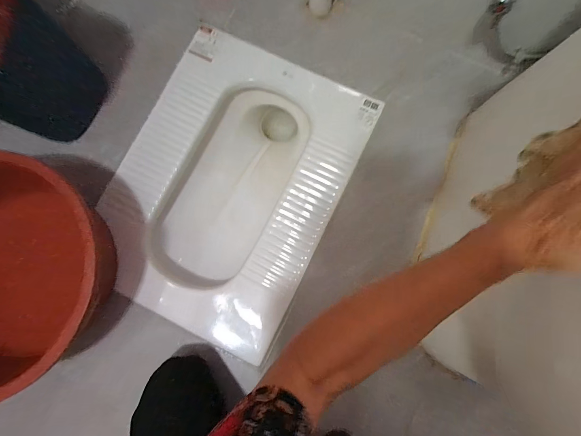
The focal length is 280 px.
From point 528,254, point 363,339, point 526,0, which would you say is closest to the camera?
point 528,254

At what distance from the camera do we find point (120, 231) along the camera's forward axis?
1.859 ft

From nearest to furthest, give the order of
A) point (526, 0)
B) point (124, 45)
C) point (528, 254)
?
point (528, 254) < point (526, 0) < point (124, 45)

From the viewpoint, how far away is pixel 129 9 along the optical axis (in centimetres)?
63.9

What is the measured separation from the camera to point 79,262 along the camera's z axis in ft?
1.381

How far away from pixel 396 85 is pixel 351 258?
0.387 meters

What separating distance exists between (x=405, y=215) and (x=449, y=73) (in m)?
0.317

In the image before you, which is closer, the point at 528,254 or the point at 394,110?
the point at 528,254

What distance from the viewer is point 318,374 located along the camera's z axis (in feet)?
0.712

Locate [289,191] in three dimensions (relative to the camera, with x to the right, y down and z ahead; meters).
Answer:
(-0.003, -0.055, 0.573)

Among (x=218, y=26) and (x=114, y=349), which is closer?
(x=114, y=349)

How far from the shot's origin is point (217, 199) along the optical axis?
68.3 cm

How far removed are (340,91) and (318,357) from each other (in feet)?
1.784

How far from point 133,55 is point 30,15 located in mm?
195

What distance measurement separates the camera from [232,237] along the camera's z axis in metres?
0.704

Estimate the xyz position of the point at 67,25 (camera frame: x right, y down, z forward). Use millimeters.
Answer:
(-446, -385, 558)

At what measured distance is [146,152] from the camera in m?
0.602

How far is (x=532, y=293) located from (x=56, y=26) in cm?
83.8

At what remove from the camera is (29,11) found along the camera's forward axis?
495 mm

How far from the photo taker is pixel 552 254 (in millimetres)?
148

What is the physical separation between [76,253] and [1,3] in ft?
1.429

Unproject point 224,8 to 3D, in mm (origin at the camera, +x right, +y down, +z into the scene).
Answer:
(-151, -481, 640)

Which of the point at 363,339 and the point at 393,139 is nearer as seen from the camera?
the point at 363,339
